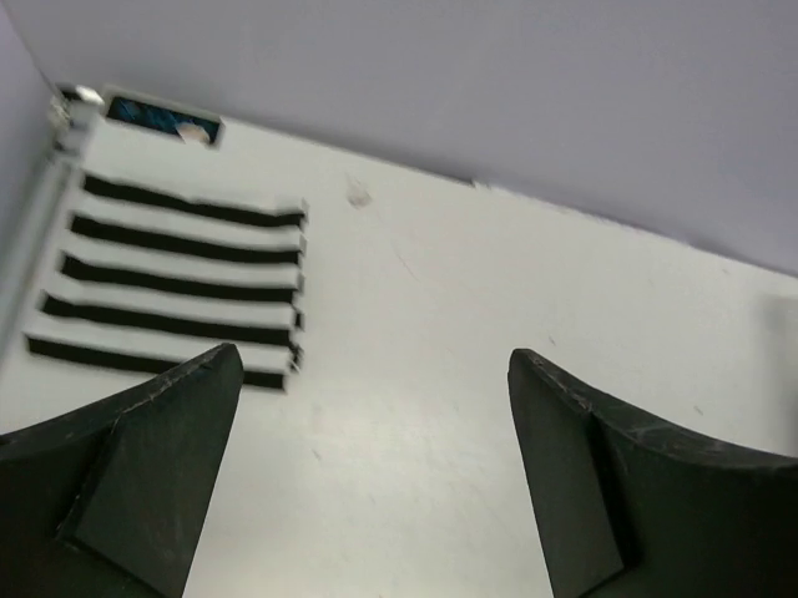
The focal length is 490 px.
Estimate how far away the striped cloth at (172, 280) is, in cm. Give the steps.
True span ~ 20.2 cm
Edges: (59, 267), (299, 296)
Apparent span = sqrt((299 - 59)**2 + (296 - 267)**2) = 242 px
Depth = focal length * true span / apparent span = 490 * 20.2 / 242 = 40.9 cm
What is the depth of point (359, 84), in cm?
47.0
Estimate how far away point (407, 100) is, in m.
0.485
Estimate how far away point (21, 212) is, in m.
0.429
